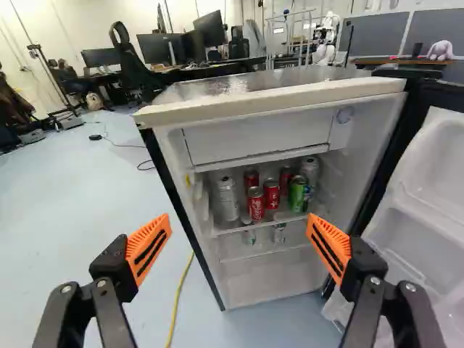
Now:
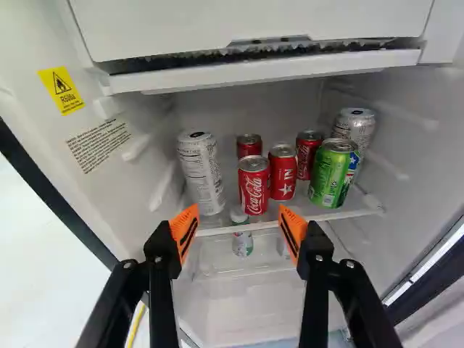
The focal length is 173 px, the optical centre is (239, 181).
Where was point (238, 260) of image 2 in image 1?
[247, 247]
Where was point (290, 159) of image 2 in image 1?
[275, 188]
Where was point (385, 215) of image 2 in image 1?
[329, 215]
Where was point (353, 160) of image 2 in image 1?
[306, 188]
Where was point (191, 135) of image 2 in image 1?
[222, 179]
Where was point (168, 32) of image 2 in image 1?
[223, 154]
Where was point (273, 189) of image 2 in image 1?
[267, 204]
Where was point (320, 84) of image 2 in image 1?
hidden
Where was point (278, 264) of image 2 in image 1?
[272, 248]
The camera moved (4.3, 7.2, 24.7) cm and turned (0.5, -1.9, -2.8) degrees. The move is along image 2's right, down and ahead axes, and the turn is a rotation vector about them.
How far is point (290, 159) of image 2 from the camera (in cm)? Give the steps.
Match in image 1: (275, 188)
Lens distortion: small
With the camera's turn undone = (275, 188) rotated by (-0.5, 1.9, 2.8) degrees = (281, 191)
Disparity in y = 191 − 159 = 32 px
Pixels from centre = 191 − 181 = 10 px
Depth = (focal length × move down − pixels from centre × move ahead) / disparity = (173 × 7.2 − 10 × 24.7) / 32 = (1245.6 − 247) / 32 = 998.6 / 32 = 31.2 cm
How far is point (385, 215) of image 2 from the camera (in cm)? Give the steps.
Match in image 1: (329, 215)
Lens distortion: small
With the camera's turn undone = (329, 215) rotated by (-0.5, 1.9, 2.8) degrees = (335, 222)
Disparity in x = 335 − 385 = -50 px
Pixels from centre = 335 − 239 = 96 px
Depth = (focal length × move right − pixels from centre × move ahead) / disparity = (173 × 4.3 − 96 × 24.7) / (-50) = (743.9 − 2371.2) / (-50) = -1627.3 / (-50) = 32.5 cm
